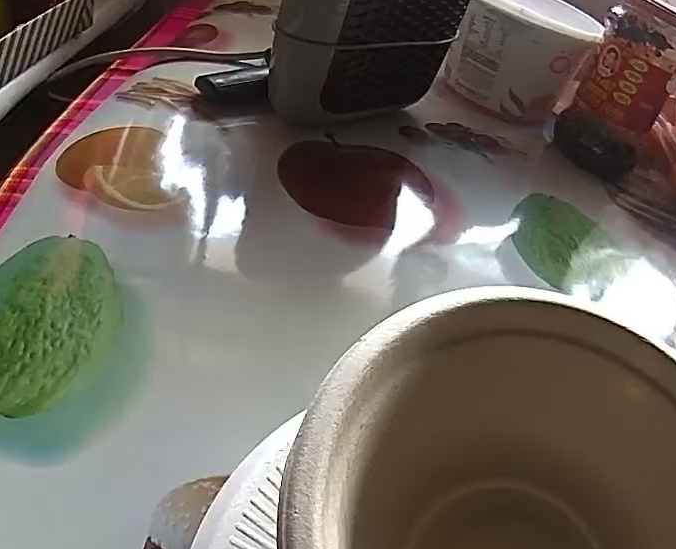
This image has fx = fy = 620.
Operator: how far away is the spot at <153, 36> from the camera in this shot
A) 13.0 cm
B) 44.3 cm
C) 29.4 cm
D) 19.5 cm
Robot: B
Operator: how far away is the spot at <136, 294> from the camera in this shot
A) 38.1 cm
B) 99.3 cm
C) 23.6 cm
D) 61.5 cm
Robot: C
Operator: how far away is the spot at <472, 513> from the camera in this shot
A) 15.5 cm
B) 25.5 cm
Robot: A
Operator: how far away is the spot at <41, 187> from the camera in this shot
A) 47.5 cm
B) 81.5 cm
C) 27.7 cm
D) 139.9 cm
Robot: C
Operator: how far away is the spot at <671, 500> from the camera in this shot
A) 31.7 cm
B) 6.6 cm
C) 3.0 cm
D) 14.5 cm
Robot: D
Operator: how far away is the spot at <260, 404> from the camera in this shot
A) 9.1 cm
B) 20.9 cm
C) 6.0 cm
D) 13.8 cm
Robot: B
